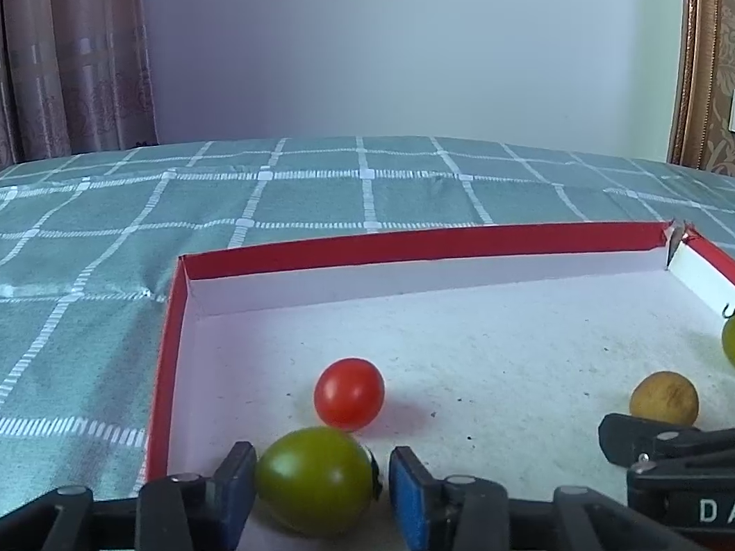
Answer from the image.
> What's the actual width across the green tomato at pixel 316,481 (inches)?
1.3 inches
